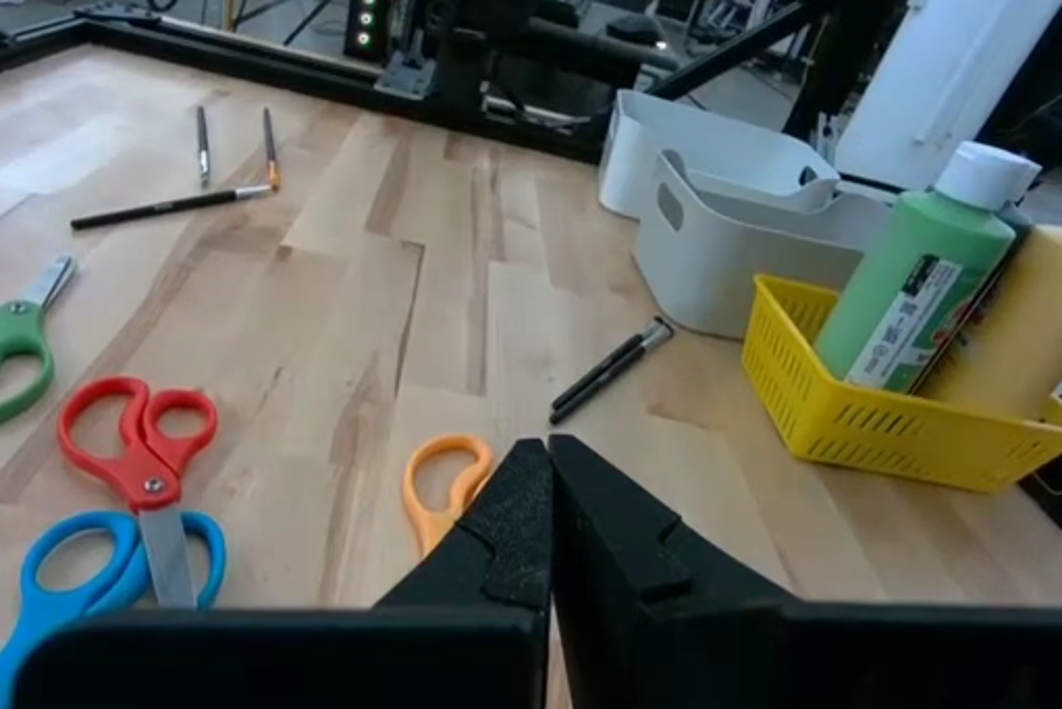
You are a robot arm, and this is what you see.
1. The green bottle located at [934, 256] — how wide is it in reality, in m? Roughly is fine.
About 0.05 m, judging by the image.
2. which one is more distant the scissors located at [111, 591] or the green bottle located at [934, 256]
The green bottle is deeper.
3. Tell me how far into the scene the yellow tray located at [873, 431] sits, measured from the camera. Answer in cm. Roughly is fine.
It's about 33 cm away.
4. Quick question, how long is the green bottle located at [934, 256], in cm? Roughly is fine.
I make the green bottle located at [934, 256] about 12 cm.
